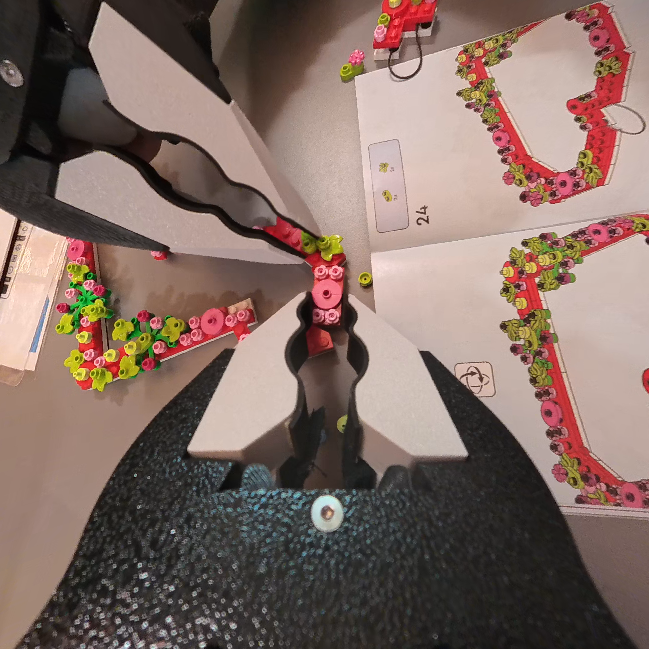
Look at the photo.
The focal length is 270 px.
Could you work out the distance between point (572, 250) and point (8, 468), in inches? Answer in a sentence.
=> distance from point (572, 250) to point (8, 468) is roughly 14.8in
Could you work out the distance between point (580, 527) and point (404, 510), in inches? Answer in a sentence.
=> distance from point (580, 527) to point (404, 510) is roughly 4.7in
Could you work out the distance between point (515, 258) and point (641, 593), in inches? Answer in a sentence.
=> distance from point (515, 258) to point (641, 593) is roughly 5.5in
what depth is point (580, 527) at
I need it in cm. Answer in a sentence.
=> From the lens, point (580, 527) is about 11.1cm away.
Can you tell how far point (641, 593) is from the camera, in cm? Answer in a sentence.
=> Relative to the camera, point (641, 593) sits at a depth of 10.3cm.
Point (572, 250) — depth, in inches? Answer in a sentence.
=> Point (572, 250) lies at roughly 5.1in from the camera.
